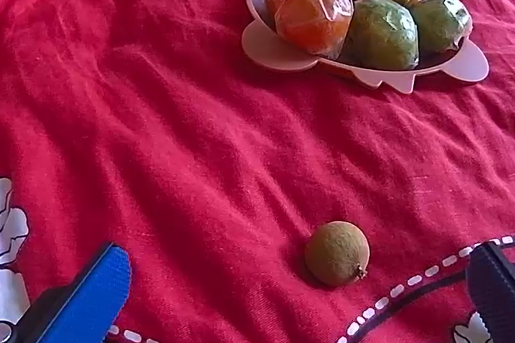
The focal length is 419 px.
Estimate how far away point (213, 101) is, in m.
0.221
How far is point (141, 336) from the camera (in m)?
0.134
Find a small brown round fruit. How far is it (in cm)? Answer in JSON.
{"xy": [336, 262], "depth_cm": 16.2}
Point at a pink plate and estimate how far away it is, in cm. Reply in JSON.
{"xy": [467, 70], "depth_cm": 24.9}
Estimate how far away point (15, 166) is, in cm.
16.8
